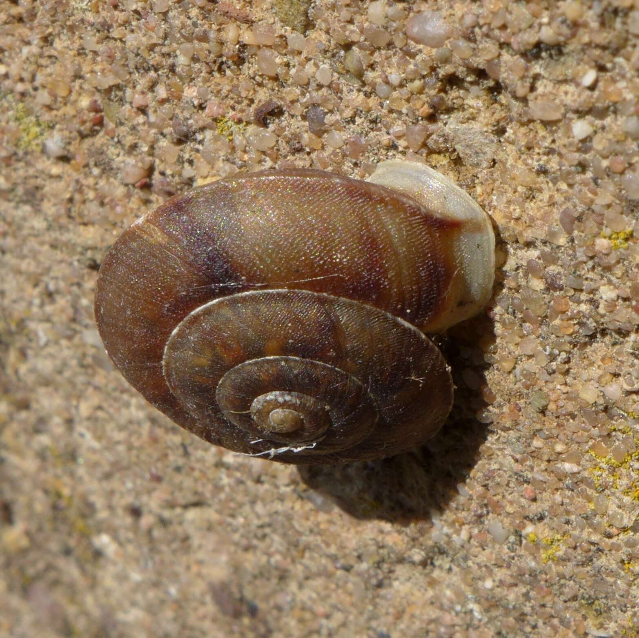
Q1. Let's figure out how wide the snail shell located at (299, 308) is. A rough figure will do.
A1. 16 mm

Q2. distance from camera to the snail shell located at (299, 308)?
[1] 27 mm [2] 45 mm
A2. 2

